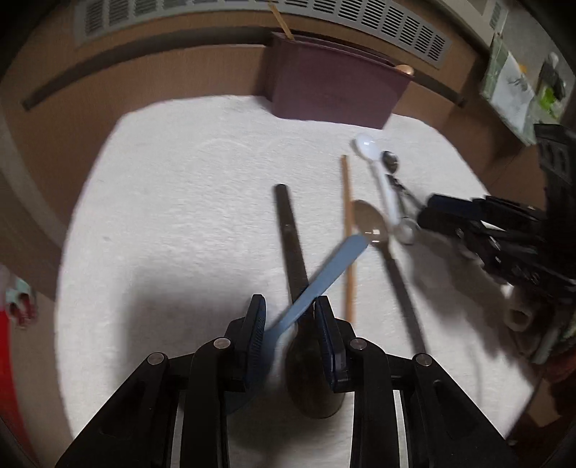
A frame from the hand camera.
camera-to-large metal spoon at <371, 223> distance (meters) ... 0.176
the maroon holder at <335, 92> / point <267, 426> distance (meters) ... 0.322
deeper of point <124, 120> and the wooden chopstick at <347, 230> ... point <124, 120>
the white cloth at <180, 202> z distance from camera (meters) ... 0.156
Euclidean the wooden chopstick at <347, 230>–the large metal spoon at <371, 223> (meters) ... 0.025
the black-handled spoon at <290, 234> depth (meters) ... 0.157
viewer distance to the blue spoon at <320, 277> (meters) ... 0.142
